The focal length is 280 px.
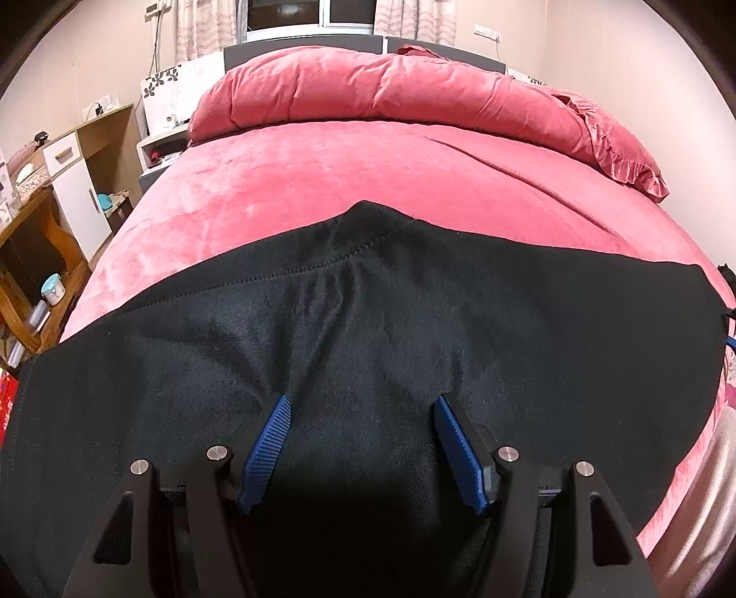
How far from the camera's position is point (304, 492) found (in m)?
0.092

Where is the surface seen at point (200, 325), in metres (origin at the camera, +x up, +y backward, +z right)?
(-0.002, -0.129, -0.083)

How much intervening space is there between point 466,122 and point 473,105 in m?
0.052

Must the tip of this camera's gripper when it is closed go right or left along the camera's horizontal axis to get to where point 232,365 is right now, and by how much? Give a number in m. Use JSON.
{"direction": "left", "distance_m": 0.060}

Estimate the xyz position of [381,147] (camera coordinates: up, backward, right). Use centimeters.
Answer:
(25.2, -35.4, 2.8)

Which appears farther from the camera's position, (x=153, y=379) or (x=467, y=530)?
(x=153, y=379)

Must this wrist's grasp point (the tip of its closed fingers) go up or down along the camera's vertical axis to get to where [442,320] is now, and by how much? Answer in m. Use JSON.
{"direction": "up", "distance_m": 0.035}

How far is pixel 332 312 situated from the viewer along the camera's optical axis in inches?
5.51

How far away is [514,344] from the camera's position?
5.02 inches

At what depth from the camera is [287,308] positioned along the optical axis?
0.140 metres

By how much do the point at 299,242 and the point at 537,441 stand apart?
16.6 centimetres

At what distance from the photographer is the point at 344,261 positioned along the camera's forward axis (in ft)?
0.523

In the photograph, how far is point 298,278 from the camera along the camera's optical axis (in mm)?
152

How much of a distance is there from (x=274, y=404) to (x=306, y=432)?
0.018m

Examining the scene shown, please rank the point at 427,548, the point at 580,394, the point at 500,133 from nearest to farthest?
the point at 427,548 < the point at 580,394 < the point at 500,133

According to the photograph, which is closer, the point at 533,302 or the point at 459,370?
the point at 459,370

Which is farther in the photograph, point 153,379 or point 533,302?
point 533,302

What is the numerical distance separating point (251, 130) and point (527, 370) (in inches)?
26.42

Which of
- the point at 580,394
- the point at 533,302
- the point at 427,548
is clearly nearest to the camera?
the point at 427,548

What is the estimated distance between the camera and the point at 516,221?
236 mm

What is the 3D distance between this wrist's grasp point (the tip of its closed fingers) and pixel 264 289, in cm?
7.5

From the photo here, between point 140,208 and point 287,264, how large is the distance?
340 millimetres

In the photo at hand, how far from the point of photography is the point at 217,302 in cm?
13.7

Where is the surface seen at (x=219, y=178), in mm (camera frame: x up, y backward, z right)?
(188, -304, -188)

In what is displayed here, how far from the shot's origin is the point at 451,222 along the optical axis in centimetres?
22.4

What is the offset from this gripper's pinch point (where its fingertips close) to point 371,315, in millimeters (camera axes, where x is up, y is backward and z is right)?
(38, -9, 5)

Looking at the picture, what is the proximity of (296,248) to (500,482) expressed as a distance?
15.4 cm
